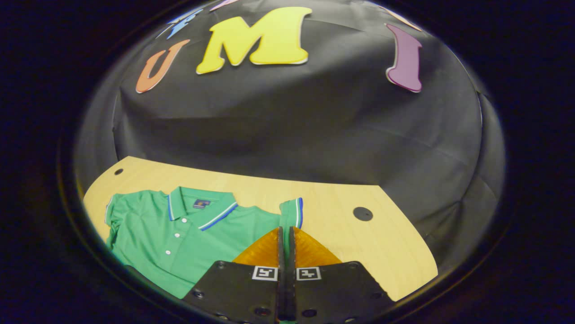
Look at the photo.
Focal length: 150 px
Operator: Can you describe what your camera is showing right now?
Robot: A green collared shirt is lying on a light wood-coloured tabletop, with gripper jaws at the bottom of the view. Behind the table is a dark backdrop with large colourful letters on it, all seen through a round fisheye view.
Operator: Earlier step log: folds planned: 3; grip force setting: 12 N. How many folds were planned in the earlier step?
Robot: 3 folds
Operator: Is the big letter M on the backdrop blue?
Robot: No, the big letter M is yellow.
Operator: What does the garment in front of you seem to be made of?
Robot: It seems to be made of soft knit fabric.
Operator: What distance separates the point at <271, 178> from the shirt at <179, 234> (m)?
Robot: 0.330
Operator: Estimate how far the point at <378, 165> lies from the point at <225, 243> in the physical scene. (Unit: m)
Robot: 0.463
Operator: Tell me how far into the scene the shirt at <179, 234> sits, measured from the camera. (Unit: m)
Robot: 0.178
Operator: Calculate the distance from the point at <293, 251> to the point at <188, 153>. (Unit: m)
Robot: 0.507
